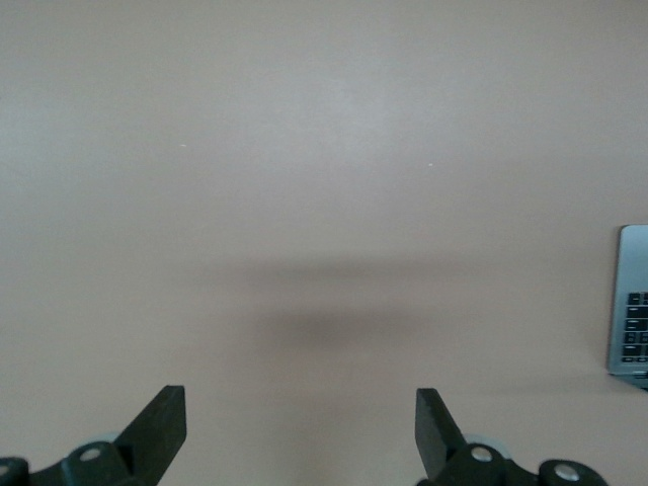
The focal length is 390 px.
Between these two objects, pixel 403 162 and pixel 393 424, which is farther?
pixel 393 424

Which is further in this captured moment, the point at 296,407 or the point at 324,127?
the point at 296,407

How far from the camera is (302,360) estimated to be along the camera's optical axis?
0.56m

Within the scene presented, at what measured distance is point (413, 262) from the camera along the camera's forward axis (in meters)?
0.53

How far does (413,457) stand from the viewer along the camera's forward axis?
1.895 feet

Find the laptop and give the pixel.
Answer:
[634, 303]

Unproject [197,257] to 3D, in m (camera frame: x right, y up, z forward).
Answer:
(-0.179, -0.014, 0.542)

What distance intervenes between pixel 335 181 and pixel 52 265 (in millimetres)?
418

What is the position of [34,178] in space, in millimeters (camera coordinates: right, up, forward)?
(-400, 94, 532)

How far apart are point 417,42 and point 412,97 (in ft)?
0.22

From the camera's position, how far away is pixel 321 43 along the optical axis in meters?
0.49

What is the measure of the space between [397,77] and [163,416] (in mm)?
477

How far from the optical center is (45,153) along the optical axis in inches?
20.73

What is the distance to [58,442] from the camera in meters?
0.60

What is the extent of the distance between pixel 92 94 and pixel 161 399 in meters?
0.52

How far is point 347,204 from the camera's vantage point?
523 millimetres

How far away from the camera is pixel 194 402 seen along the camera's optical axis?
1.894 feet

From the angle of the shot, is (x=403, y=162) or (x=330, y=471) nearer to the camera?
(x=403, y=162)
